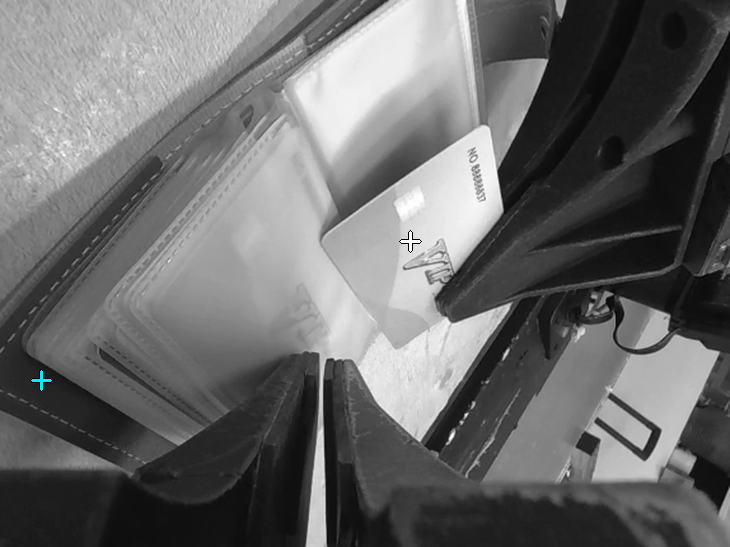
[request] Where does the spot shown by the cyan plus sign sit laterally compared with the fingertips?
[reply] That's 5.3 cm left.
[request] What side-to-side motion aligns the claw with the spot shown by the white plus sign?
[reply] 2.7 cm right, more or less.
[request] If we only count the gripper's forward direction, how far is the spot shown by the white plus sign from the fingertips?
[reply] Around 3.4 cm to go.
